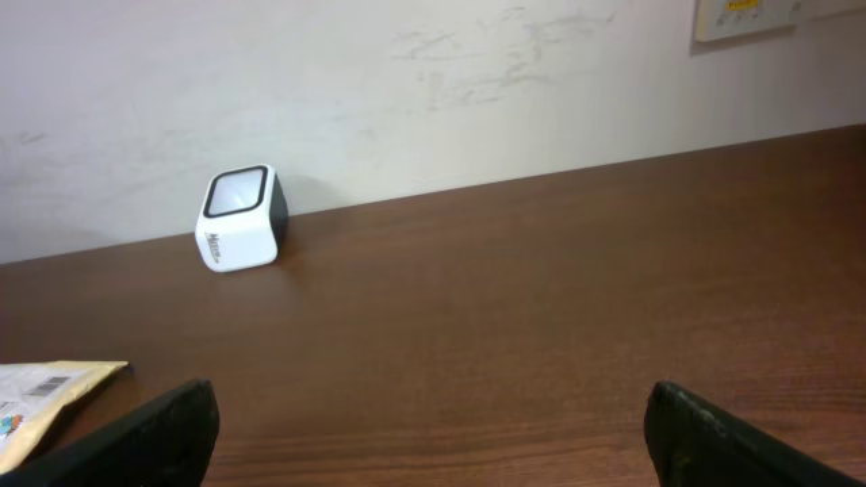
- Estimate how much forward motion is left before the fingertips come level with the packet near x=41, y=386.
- 18.5 cm
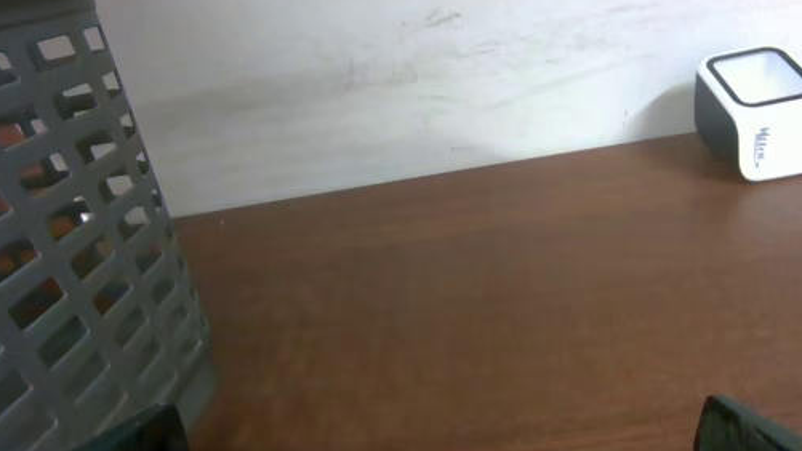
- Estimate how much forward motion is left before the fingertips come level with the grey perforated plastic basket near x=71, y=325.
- 14.4 cm
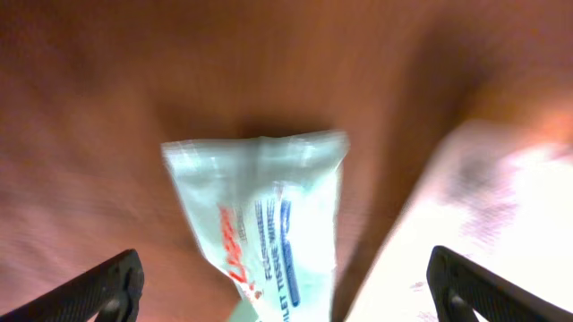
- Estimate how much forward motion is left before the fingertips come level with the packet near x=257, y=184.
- 3.0 cm
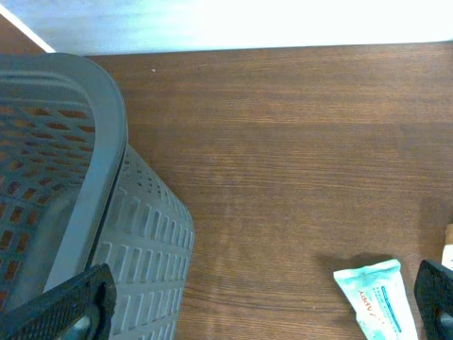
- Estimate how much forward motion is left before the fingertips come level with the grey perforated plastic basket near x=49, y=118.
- 18.6 cm
